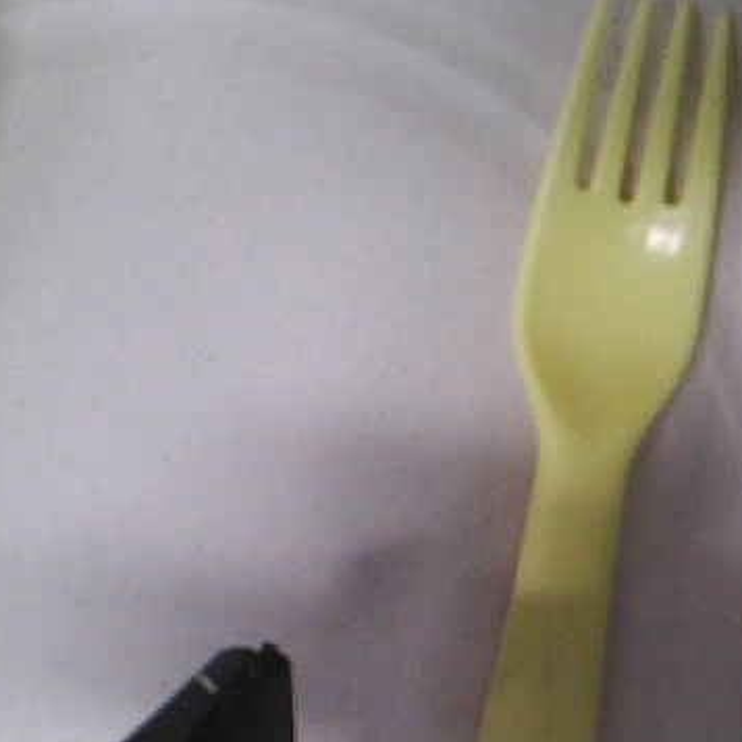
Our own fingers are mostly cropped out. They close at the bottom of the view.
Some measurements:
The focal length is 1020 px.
Q: What left-right and up-down translation of the end effector aligns it with the plate @ [196, 404], leaving depth alone?
A: 46 millimetres left / 25 millimetres up
